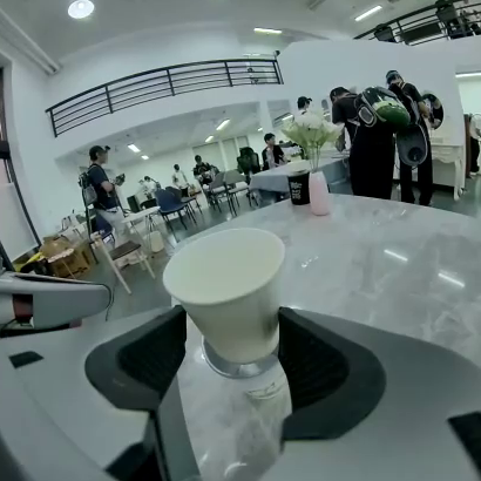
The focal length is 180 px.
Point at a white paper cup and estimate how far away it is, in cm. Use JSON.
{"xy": [225, 286], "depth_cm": 7.7}
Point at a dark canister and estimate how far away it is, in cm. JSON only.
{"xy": [298, 189], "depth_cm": 60.4}
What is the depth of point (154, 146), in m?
4.74
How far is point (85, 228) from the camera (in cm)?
273.9
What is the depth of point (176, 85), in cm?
346.3
